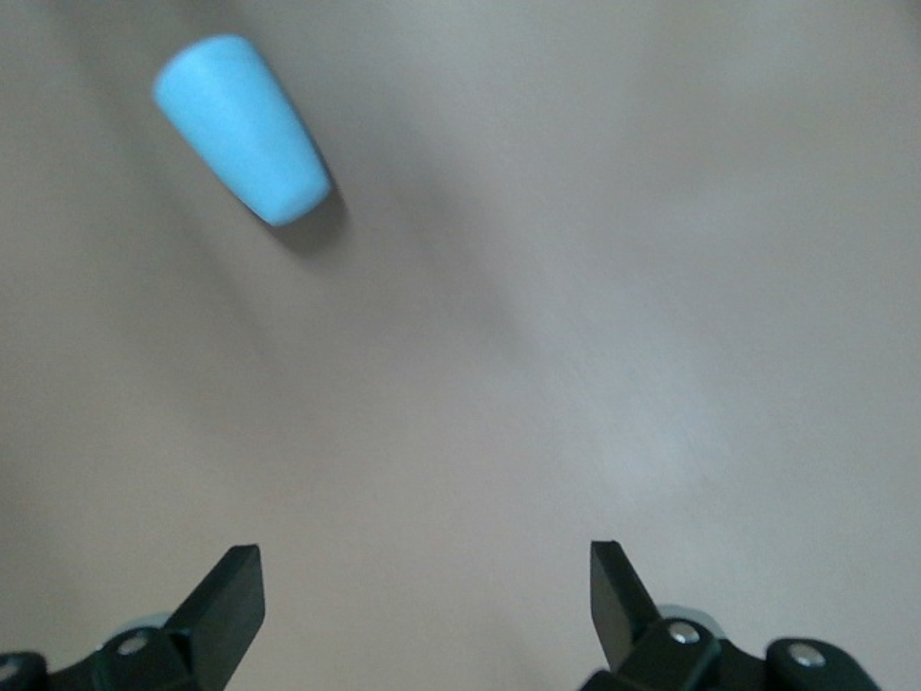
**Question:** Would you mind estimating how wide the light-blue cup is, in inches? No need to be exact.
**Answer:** 3 in

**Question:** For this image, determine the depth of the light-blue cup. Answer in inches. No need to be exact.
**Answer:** 14 in

